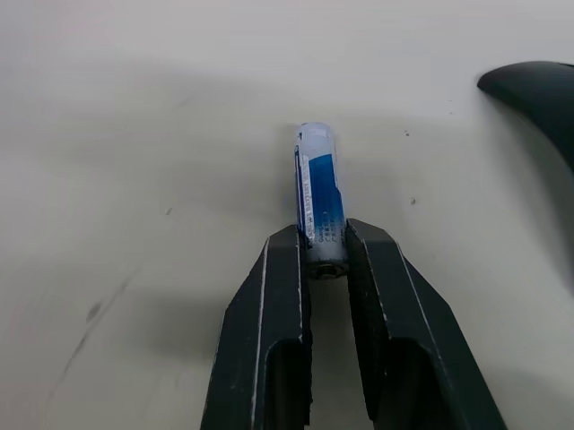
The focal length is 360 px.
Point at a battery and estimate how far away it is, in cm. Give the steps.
Position in the image: (319, 202)
Opposite edges: (297, 202), (341, 198)
Size in the image = sqrt((341 - 297)^2 + (202 - 198)^2) = 44 px
True size ≈ 1.2 cm
Distance from the camera = focal length * true size / size in the image = 360 * 1.2 / 44 = 9.8 cm
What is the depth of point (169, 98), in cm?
13.8
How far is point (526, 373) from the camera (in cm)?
9.1
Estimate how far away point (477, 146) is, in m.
0.134
